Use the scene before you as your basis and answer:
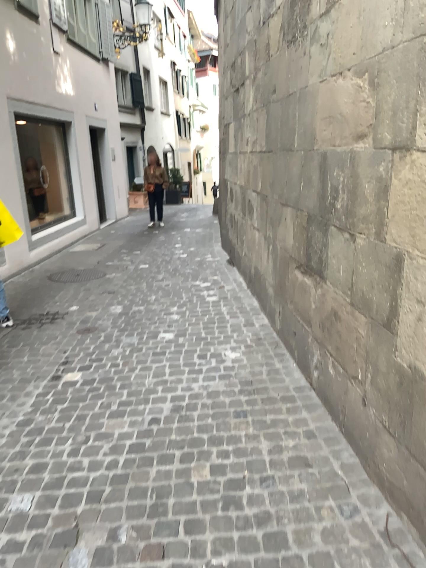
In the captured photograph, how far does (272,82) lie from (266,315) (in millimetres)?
1866

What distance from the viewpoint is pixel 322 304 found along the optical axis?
262 cm

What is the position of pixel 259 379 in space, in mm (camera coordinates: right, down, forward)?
(302, 646, 3014)

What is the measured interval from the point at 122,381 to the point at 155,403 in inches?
16.3

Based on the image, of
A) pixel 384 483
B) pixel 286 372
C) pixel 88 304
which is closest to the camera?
pixel 384 483

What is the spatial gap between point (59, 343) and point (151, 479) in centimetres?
200

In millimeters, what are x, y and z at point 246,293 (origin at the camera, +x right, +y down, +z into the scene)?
(349, 154, 4840)

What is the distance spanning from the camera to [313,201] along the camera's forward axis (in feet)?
8.89

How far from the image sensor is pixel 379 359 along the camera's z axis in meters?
1.90

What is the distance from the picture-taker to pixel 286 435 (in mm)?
2398

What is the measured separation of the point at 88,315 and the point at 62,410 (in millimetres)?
1756

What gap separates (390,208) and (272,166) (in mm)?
1890

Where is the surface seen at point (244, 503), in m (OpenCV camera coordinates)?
(0.13, 0.93, 1.96)

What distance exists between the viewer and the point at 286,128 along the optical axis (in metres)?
3.16

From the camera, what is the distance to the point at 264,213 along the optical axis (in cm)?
398

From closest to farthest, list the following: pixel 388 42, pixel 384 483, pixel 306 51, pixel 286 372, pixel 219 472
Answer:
pixel 388 42, pixel 384 483, pixel 219 472, pixel 306 51, pixel 286 372

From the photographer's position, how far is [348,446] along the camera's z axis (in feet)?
7.34

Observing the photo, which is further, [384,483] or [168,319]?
[168,319]

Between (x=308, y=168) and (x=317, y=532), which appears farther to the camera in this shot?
(x=308, y=168)

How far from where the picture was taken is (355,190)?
6.91 ft

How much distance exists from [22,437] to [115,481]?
0.75 metres

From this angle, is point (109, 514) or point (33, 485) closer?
point (109, 514)

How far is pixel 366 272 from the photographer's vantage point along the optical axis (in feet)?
6.59
